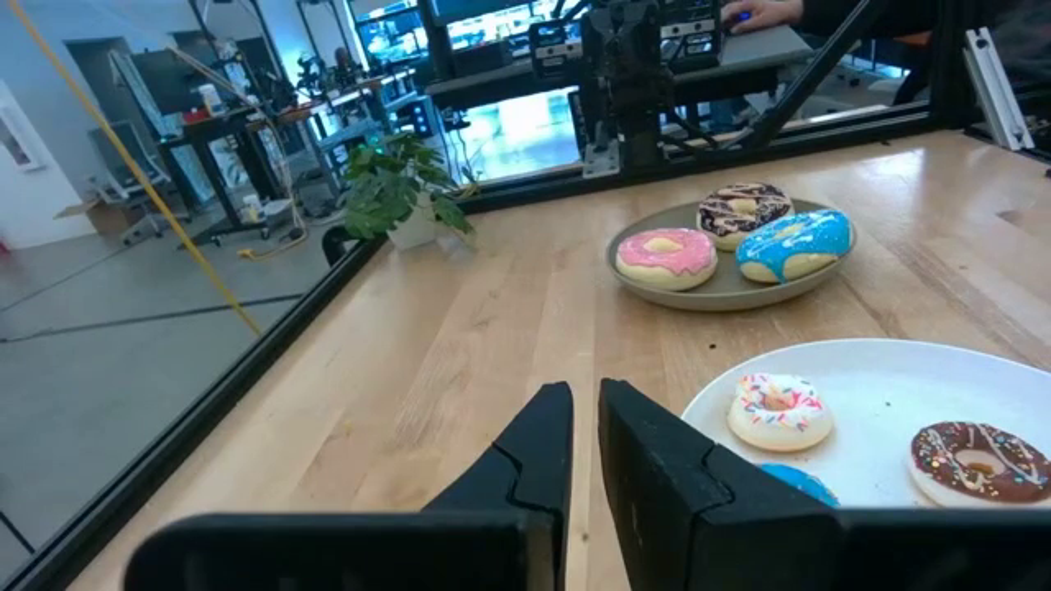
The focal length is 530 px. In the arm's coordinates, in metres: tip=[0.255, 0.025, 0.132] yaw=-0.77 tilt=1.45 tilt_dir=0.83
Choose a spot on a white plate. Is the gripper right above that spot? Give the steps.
White plate: pixel (895, 386)
Where the gripper would land: below the picture
Gap right in the picture ≈ 0.169 m
Gap up in the picture ≈ 0.155 m
Picture right, in the arm's axes = (cos(yaw), sin(yaw)) = (cos(-0.77), sin(-0.77)) = (0.718, -0.696)
Picture up, in the arm's axes = (-sin(yaw), cos(yaw)) = (0.696, 0.718)
Move = gap right × picture right + gap up × picture up = 0.169 × (0.718, -0.696) + 0.155 × (0.696, 0.718) = (0.229, -0.006) m
Target = tip + move = (0.255, 0.025) + (0.229, -0.006) = (0.484, 0.019) m
Distance to move = √(0.229² + (-0.006)²) = 0.229 m
Lined up (within 0.02 m)? 0.229 ≥ 0.02, so no
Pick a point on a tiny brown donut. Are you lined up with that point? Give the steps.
Tiny brown donut: pixel (976, 468)
Where the gripper would land: below the picture
Gap right in the picture ≈ 0.160 m
Gap up in the picture ≈ 0.084 m
Picture right, in the arm's axes = (cos(yaw), sin(yaw)) = (cos(-0.77), sin(-0.77)) = (0.718, -0.696)
Picture up, in the arm's axes = (-sin(yaw), cos(yaw)) = (0.696, 0.718)
Move = gap right × picture right + gap up × picture up = 0.160 × (0.718, -0.696) + 0.084 × (0.696, 0.718) = (0.173, -0.051) m
Target = tip + move = (0.255, 0.025) + (0.173, -0.051) = (0.428, -0.026) m
Distance to move = √(0.173² + (-0.051)²) = 0.180 m
Lined up (within 0.02 m)? 0.180 ≥ 0.02, so no
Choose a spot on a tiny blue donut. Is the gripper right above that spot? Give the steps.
Tiny blue donut: pixel (800, 243)
Where the gripper would land: below the picture
Gap right in the picture ≈ 0.171 m
Gap up in the picture ≈ 0.284 m
Picture right, in the arm's axes = (cos(yaw), sin(yaw)) = (cos(-0.77), sin(-0.77)) = (0.718, -0.696)
Picture up, in the arm's axes = (-sin(yaw), cos(yaw)) = (0.696, 0.718)
Move = gap right × picture right + gap up × picture up = 0.171 × (0.718, -0.696) + 0.284 × (0.696, 0.718) = (0.320, 0.085) m
Target = tip + move = (0.255, 0.025) + (0.320, 0.085) = (0.575, 0.110) m
Distance to move = √(0.320² + 0.085²) = 0.331 m
Lined up (within 0.02 m)? 0.331 ≥ 0.02, so no
